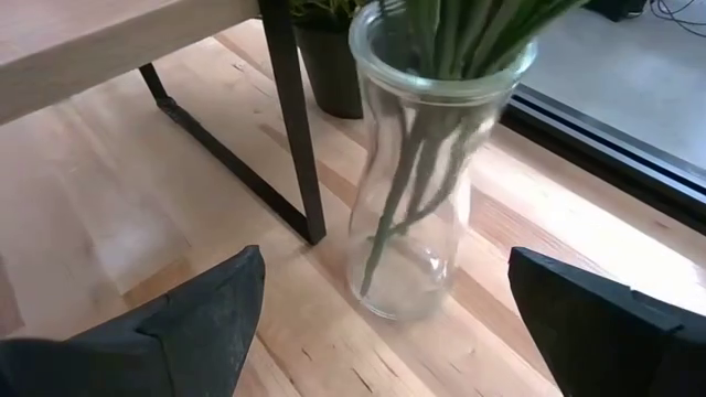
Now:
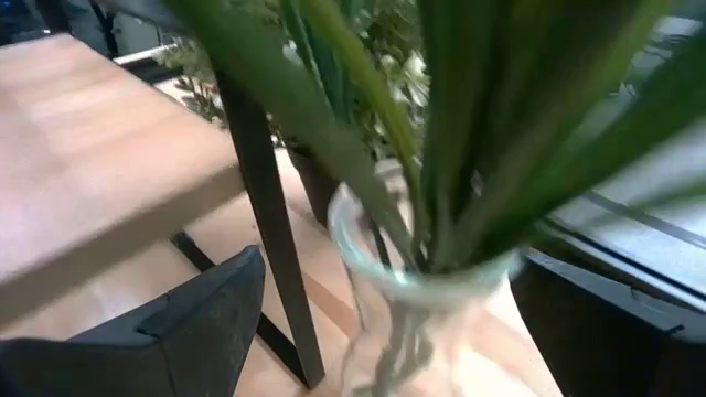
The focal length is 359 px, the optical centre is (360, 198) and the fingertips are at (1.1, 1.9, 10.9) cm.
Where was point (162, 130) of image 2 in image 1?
out of view
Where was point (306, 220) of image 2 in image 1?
[310, 107]
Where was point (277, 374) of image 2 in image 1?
[282, 233]
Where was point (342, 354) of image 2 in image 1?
[345, 221]
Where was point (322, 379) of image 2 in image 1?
[323, 238]
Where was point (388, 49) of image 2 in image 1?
out of view
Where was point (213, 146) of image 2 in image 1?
out of view
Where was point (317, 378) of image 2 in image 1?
[319, 237]
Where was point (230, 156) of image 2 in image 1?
out of view
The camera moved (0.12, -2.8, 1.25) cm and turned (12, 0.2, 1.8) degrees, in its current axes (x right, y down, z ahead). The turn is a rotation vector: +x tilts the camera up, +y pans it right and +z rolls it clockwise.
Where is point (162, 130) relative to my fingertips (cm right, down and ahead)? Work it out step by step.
Match in image 1: out of view, so can't triangulate
Depth ≈ 11.3 cm
Right of the camera = (x - centre x) × depth / focal length = (162 - 360) × 11.3 / 359 = -6.2 cm
Down from the camera = (y - centre y) × depth / focal length = (130 - 198) × 11.3 / 359 = -2.1 cm
From the fingertips = (right, down, depth) - fingertips = (-6.2, -2.1, 11.3) - (1.1, 1.9, 10.9) = (-7.3, -4.0, 0.4) cm
Between the fingers? no
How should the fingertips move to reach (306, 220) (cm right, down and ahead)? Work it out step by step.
Match in image 1: (310, 107)
Lens distortion: small
Without the rotation = (310, 107) rotated by (-12, -0.2, -1.8) degrees = (309, 186)
Parallax in y = 186 - 220 = -34 px
Pixels from centre = 186 - 198 = -12 px
Depth = (focal length × move down - pixels from centre × move ahead) / parallax = (359 × (-2.8) - (-12) × 1.25) / (-34) = (-1005.2 - (-15)) / (-34) = -990.2 / (-34) = 29.1 cm
Right of the camera = (x - centre x) × depth / focal length = (306 - 360) × 29.1 / 359 = -4.4 cm
Down from the camera = (y - centre y) × depth / focal length = (220 - 198) × 29.1 / 359 = 1.8 cm
From the fingertips = (right, down, depth) - fingertips = (-4.4, 1.8, 29.1) - (1.1, 1.9, 10.9) = (-5.5, -0.1, 18.2) cm
Between the fingers? no
